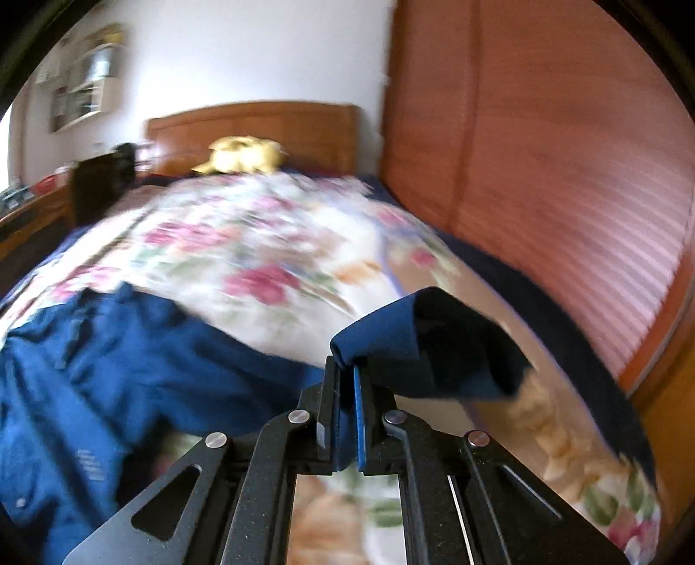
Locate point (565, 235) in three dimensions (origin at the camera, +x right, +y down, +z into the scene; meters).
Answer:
(0.388, -0.101, 0.349)

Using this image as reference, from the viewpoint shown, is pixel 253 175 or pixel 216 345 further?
pixel 253 175

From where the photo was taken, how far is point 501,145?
0.47 m

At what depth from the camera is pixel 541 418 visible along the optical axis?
8.77 inches

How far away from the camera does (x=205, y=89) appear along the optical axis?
1147 mm

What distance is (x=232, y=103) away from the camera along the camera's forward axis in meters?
1.22

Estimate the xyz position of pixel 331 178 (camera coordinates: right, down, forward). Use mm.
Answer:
(-87, -612, 1344)

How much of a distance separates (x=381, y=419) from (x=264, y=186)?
1227mm

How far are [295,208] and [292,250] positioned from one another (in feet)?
1.25

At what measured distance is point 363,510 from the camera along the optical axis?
6.94 inches

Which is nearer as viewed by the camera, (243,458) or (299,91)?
(243,458)

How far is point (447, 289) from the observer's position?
0.40m

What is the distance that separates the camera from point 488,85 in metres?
0.45

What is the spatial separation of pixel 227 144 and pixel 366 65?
1.05 meters

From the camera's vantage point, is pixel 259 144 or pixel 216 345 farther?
pixel 259 144

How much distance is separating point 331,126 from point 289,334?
151.0cm

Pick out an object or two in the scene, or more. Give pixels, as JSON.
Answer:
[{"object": "blue cuff", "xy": [417, 343]}]

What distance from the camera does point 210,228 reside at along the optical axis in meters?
0.72
